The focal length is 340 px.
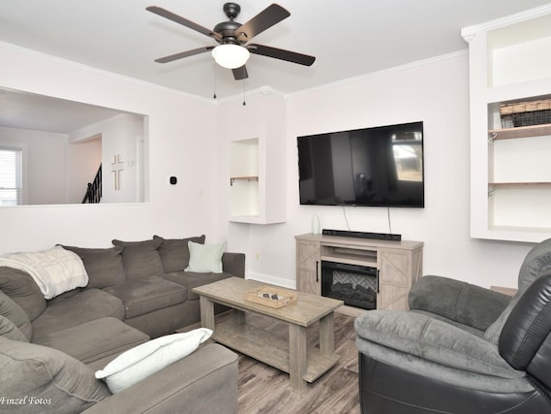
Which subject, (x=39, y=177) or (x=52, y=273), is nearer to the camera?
(x=52, y=273)

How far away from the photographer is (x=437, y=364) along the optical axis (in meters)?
1.55

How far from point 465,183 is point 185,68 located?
3125mm

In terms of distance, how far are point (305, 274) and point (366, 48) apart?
8.18ft

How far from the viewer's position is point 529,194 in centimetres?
300

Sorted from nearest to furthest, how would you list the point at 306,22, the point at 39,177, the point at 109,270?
the point at 306,22 → the point at 109,270 → the point at 39,177

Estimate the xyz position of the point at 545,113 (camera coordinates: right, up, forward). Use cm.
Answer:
(212, 73, 268)

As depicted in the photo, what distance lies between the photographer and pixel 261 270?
16.4 ft

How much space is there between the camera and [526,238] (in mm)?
2732

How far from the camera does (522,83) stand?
8.83 ft

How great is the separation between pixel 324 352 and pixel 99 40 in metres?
3.27

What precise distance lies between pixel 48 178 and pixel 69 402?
7.45m

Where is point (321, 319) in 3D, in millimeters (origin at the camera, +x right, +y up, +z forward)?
(352, -854, 2573)

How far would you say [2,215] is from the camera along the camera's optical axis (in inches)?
120

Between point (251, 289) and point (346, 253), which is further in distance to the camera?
point (346, 253)

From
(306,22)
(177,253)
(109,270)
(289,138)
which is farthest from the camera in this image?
(289,138)

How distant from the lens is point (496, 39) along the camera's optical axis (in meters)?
2.89

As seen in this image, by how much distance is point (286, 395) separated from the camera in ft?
7.31

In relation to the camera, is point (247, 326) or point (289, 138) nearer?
point (247, 326)

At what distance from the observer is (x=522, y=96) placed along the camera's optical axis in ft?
8.80

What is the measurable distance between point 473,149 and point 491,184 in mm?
339

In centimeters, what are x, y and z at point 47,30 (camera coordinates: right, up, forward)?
(-192, 148, 282)

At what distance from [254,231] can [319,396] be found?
3057 mm
